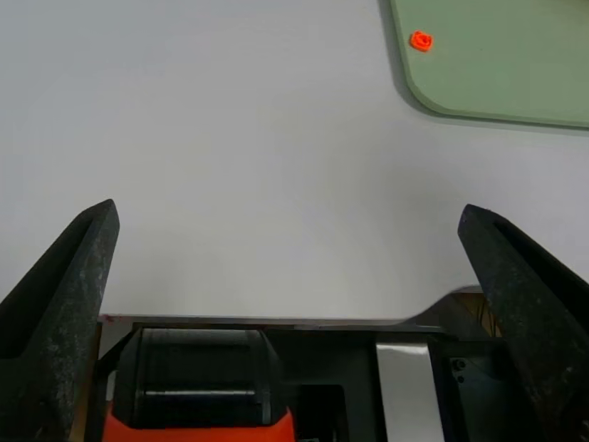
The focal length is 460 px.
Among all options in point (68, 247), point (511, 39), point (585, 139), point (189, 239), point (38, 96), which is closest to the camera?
point (68, 247)

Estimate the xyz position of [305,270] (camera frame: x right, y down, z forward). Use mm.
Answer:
(6, 33, 307)

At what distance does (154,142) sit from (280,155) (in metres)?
0.092

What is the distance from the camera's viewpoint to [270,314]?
0.289 metres

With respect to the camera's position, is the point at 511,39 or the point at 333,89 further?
the point at 511,39

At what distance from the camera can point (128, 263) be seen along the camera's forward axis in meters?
0.282

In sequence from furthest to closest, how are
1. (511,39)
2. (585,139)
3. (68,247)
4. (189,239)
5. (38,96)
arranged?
(511,39), (585,139), (38,96), (189,239), (68,247)

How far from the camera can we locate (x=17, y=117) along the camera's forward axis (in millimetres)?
309

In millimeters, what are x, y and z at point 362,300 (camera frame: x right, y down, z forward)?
(44, 52, 307)

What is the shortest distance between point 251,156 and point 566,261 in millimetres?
247

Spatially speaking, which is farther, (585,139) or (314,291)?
(585,139)

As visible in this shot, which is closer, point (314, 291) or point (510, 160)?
point (314, 291)

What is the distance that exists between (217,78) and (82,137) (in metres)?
0.114

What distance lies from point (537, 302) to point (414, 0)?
426 millimetres

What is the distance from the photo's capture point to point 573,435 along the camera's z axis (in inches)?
3.29

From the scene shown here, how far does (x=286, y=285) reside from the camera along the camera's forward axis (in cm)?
29.9

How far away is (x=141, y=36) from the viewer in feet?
1.196

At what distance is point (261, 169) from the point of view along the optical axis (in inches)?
13.12

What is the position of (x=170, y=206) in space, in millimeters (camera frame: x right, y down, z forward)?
(-84, -10, 305)

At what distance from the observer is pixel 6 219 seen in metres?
0.277

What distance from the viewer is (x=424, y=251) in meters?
0.333

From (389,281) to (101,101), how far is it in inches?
9.59

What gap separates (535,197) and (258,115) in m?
0.227
